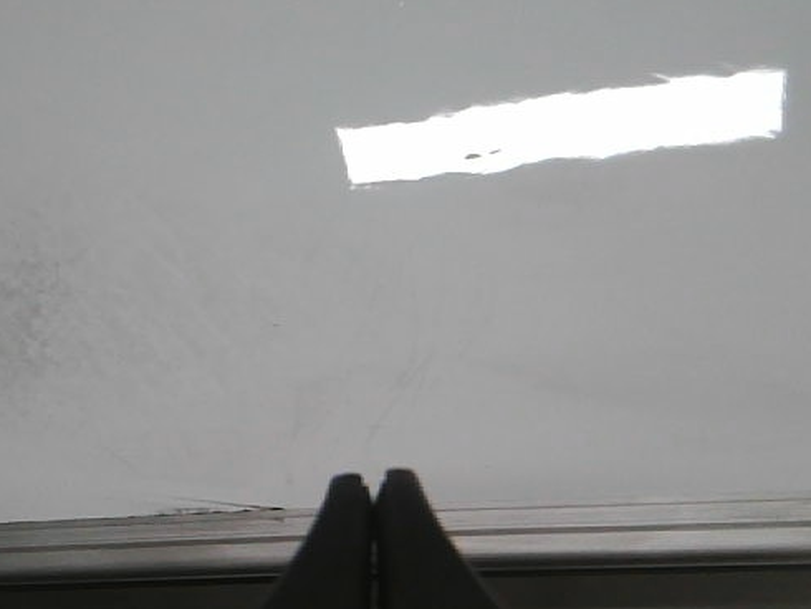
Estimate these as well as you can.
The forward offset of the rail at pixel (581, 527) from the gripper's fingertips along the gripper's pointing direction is 12.3 cm.
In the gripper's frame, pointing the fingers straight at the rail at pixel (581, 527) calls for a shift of 6.9 cm right and 8.8 cm down.
